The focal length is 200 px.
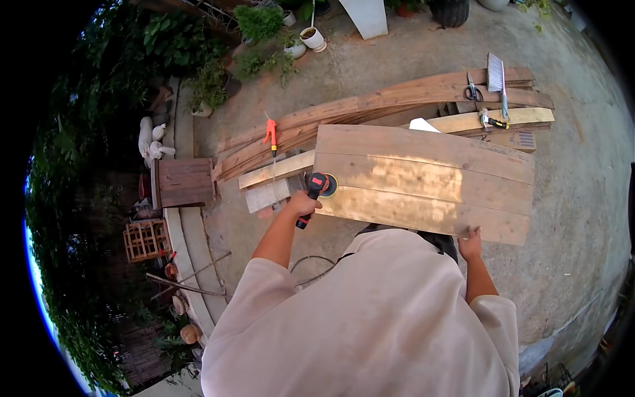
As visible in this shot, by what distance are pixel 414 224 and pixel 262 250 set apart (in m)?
0.512

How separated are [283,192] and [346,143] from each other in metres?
0.534

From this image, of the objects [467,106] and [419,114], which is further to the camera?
[419,114]

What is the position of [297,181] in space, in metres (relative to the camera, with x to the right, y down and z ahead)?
(-0.234, -0.171, 1.233)

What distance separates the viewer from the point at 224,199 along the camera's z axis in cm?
205.5

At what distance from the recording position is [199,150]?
2.335 meters

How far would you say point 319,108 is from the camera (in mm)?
857

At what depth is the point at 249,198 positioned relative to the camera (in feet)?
4.054

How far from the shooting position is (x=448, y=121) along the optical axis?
0.725m

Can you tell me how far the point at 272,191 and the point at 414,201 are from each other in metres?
0.802

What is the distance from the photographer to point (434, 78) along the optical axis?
2.165ft

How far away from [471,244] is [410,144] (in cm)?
40.0

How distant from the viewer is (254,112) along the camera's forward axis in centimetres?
179.1

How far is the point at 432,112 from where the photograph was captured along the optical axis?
45.98 inches

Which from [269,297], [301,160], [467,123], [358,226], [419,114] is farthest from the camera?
[358,226]

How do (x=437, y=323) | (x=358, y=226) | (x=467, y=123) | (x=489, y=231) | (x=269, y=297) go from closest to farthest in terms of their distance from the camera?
(x=437, y=323) < (x=269, y=297) < (x=489, y=231) < (x=467, y=123) < (x=358, y=226)

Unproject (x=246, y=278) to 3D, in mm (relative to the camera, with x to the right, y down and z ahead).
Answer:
(-185, 145, 375)

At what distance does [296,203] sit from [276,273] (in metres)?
0.217

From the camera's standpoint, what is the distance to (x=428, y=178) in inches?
25.96

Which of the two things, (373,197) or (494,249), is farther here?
(494,249)

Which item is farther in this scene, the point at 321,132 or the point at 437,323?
the point at 321,132

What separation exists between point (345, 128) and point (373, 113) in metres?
0.174

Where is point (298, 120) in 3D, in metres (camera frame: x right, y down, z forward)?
(-0.176, -0.416, 0.882)
